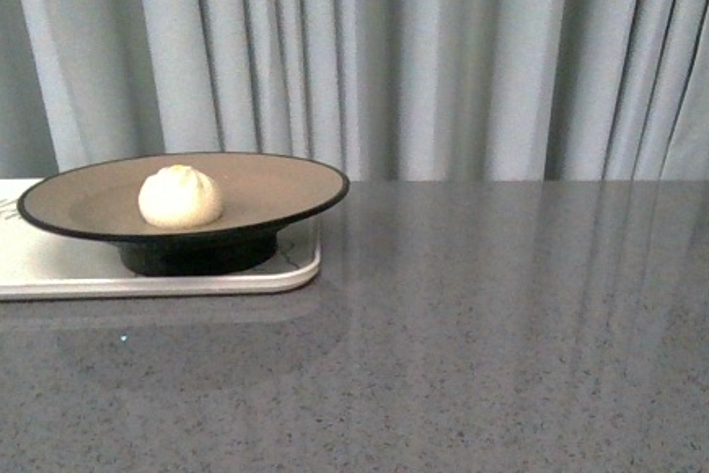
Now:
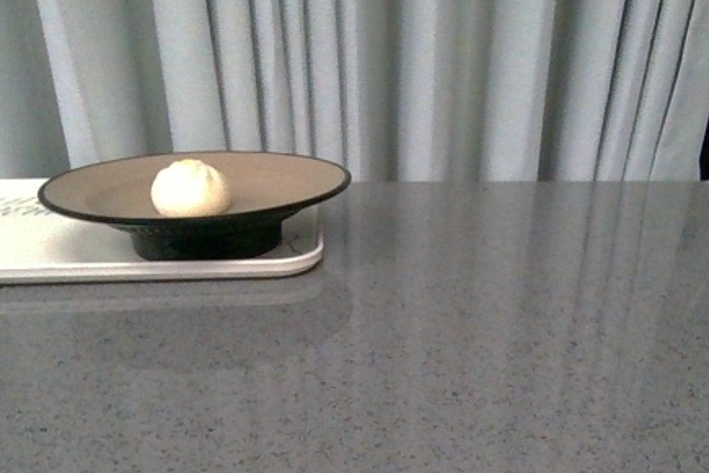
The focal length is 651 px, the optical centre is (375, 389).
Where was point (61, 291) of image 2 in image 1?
[43, 309]
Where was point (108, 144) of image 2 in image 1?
[96, 142]
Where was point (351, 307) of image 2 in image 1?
[349, 328]
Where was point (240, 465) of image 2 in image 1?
out of view
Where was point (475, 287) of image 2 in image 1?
[480, 305]
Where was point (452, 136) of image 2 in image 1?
[455, 133]
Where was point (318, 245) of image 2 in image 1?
[315, 257]
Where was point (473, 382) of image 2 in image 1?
[479, 418]
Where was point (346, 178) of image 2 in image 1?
[344, 185]
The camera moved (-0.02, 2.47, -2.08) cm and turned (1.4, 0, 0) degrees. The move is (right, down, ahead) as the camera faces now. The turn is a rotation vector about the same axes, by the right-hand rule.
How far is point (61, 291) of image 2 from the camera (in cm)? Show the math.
In image 1: (43, 309)
Lens distortion: small
Without the rotation = (43, 309) rotated by (-1.4, 0, 0) degrees = (44, 325)
Disparity in y = 325 - 291 = 34 px
Pixels from centre = 325 - 389 = -64 px
Depth = (focal length · move down - pixels from centre · move ahead) / disparity = (651 · 2.47 - (-64) · (-2.08)) / 34 = (1607.97 - 133.12) / 34 = 1474.85 / 34 = 43.4 cm
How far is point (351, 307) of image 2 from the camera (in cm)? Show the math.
In image 1: (349, 328)
Lens distortion: small
Without the rotation = (349, 328) rotated by (-1.4, 0, 0) degrees = (349, 344)
Disparity in y = 344 - 307 = 37 px
Pixels from centre = 344 - 389 = -45 px
Depth = (focal length · move down - pixels from centre · move ahead) / disparity = (651 · 2.47 - (-45) · (-2.08)) / 37 = (1607.97 - 93.6) / 37 = 1514.37 / 37 = 40.9 cm
